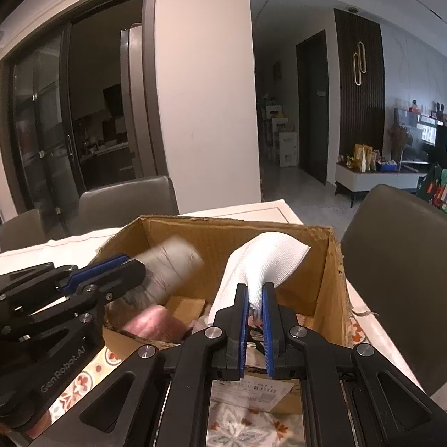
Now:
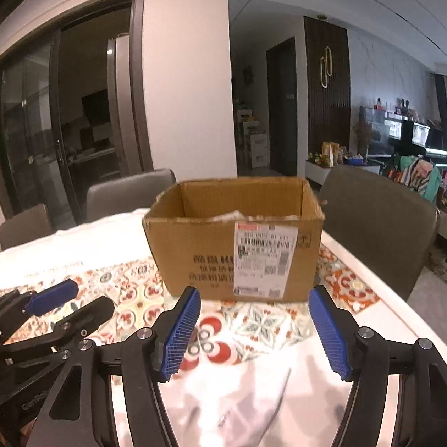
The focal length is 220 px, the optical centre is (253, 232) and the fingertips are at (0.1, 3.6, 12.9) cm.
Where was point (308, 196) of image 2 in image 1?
[334, 261]
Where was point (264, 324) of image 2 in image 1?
[238, 438]
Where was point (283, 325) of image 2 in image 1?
[264, 443]
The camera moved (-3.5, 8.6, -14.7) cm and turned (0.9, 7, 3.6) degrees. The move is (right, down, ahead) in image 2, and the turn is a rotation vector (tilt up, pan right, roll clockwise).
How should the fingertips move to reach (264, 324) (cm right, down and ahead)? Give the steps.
In image 1: (238, 438)
Lens distortion: too large to triangulate
Depth ≈ 29.1 cm
Right of the camera ≈ 1.4 cm
Down from the camera ≈ 13.0 cm
Offset = (right, down, depth) - fingertips = (1.4, 13.0, 29.1) - (0.1, 3.6, 12.9) = (1.3, 9.4, 16.2) cm
If I closed now, would that point be between the fingertips? no
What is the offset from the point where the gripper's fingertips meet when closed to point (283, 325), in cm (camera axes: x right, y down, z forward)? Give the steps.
In image 1: (264, 443)
Lens distortion: too large to triangulate
Depth ≈ 28.6 cm
Right of the camera ≈ 4.2 cm
Down from the camera ≈ 13.0 cm
Offset = (right, down, depth) - fingertips = (4.2, 13.0, 28.6) - (0.1, 3.6, 12.9) = (4.1, 9.4, 15.7) cm
If I closed now, would that point be between the fingertips? no
